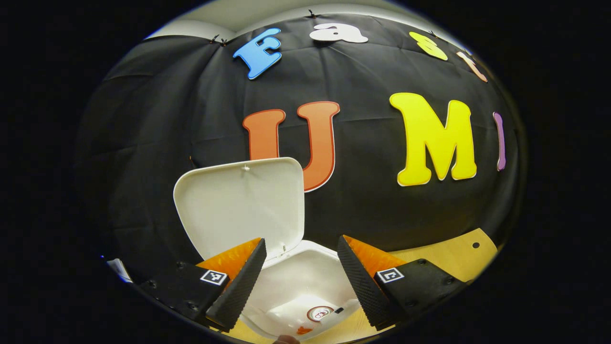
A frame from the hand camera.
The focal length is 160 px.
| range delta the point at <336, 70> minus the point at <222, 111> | -8.5 centimetres |
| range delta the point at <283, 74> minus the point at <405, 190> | 5.6 centimetres |
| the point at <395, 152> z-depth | 34.8 centimetres |
